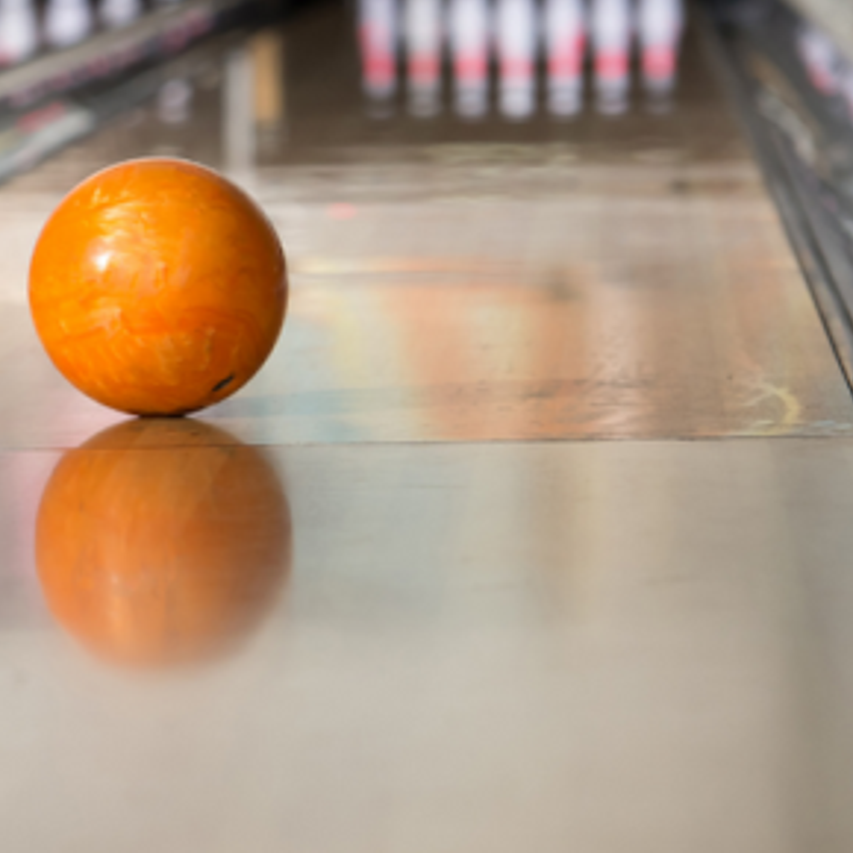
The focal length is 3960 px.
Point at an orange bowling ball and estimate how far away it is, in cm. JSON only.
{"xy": [157, 286], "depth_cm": 333.9}
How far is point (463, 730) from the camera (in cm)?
248.4
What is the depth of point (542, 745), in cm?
246.0
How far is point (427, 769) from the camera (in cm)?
243.2
